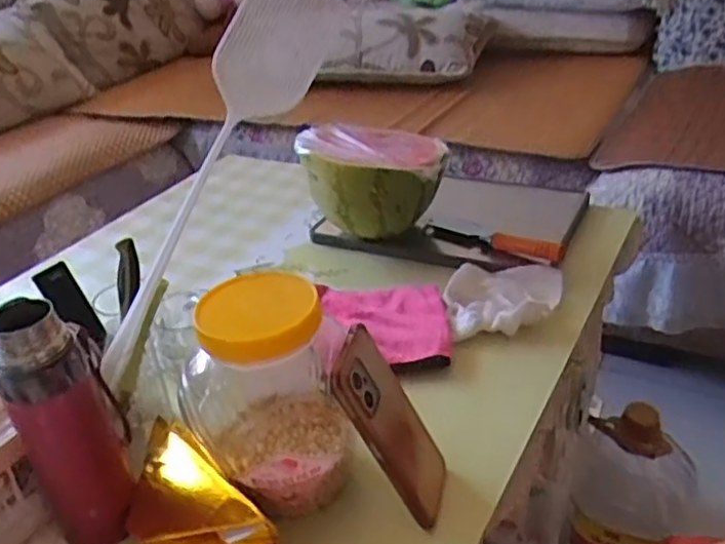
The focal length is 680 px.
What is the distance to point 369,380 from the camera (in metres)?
0.515

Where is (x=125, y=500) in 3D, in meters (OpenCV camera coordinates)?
(-0.198, 0.190, 0.570)

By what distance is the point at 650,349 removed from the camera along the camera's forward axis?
1378 mm

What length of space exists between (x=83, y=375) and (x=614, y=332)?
3.573 feet

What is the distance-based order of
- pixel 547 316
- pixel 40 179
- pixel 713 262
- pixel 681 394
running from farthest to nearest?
pixel 40 179 > pixel 681 394 > pixel 713 262 > pixel 547 316

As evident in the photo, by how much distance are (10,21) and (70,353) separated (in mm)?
1785

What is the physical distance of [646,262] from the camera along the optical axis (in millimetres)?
1201

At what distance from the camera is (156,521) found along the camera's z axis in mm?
606

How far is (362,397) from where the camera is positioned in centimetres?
50.2

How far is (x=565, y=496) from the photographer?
903 millimetres

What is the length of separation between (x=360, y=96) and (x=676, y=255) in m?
1.043

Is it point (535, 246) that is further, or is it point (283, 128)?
point (283, 128)

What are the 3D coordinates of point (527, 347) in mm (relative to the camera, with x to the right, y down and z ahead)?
(177, 81, 736)

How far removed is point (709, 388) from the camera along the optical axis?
4.280 ft

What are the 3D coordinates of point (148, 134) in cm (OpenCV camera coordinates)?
(-54.7, -34.9, 174.4)

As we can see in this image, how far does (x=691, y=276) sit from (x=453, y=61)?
715 millimetres

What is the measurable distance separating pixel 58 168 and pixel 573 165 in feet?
3.525

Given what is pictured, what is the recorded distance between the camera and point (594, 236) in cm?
88.4

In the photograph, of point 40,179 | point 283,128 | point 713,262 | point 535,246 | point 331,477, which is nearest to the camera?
point 331,477

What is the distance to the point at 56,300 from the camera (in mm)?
665

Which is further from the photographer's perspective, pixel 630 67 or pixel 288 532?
pixel 630 67

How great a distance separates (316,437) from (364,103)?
1.504m

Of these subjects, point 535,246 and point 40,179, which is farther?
point 40,179
